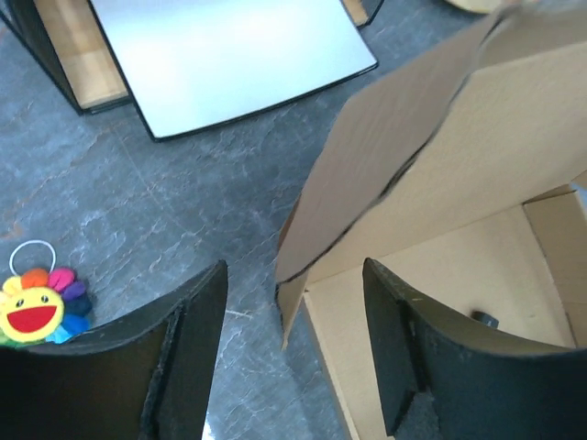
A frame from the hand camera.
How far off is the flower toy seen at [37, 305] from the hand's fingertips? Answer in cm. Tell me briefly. Looks like 22.3 cm.
